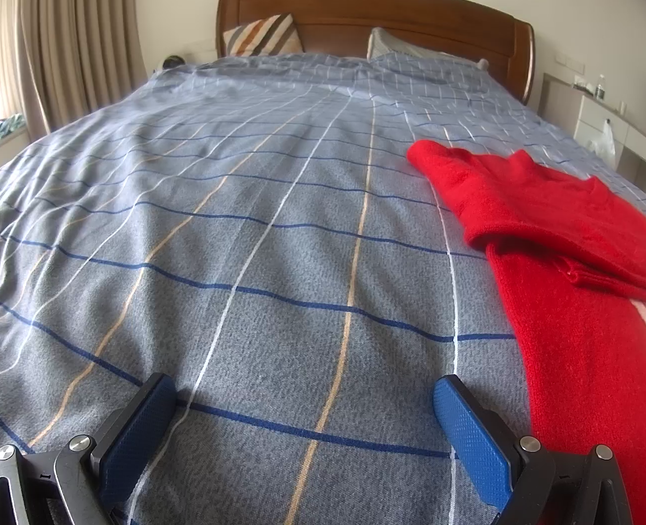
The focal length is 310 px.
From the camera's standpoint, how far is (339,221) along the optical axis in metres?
0.17

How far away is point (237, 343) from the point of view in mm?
99

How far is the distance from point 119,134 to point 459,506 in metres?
0.47

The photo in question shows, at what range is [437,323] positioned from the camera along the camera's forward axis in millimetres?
112

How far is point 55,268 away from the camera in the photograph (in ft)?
0.42

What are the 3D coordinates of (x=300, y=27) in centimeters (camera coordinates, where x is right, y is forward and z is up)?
(-9.7, 131.7, 129.4)

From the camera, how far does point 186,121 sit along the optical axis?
349 millimetres

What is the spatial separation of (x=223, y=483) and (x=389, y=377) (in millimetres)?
60

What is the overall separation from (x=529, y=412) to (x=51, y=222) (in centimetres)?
30.2

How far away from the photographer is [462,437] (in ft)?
0.23

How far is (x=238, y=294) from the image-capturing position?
11.7 centimetres

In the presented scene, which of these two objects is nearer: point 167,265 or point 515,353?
point 515,353

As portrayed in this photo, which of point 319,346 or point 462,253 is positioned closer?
point 319,346

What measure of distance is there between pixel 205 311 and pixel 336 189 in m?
0.12

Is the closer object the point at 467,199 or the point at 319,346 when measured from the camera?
the point at 319,346

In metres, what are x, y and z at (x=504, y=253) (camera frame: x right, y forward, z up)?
(0.095, 0.141, 0.007)

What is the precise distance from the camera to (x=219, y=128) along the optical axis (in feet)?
1.04
